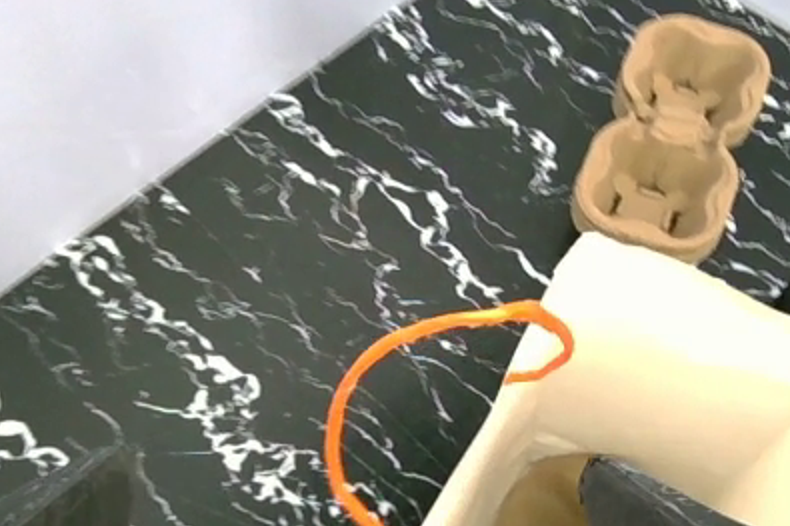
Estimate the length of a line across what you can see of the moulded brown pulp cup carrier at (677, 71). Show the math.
Real span: about 10.7 cm
Edges: (626, 57), (764, 97)
Span in the image = sqrt((764 - 626)^2 + (97 - 57)^2) = 144 px
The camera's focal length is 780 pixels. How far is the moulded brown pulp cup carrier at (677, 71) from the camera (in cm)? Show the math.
Depth = focal length * real span / span in the image = 780 * 10.7 / 144 = 58.0 cm
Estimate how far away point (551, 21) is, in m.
0.715
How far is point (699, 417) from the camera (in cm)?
37.0
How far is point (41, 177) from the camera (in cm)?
57.8
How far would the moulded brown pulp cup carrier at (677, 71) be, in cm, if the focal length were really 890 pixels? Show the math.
Depth = focal length * real span / span in the image = 890 * 10.7 / 144 = 66.1 cm
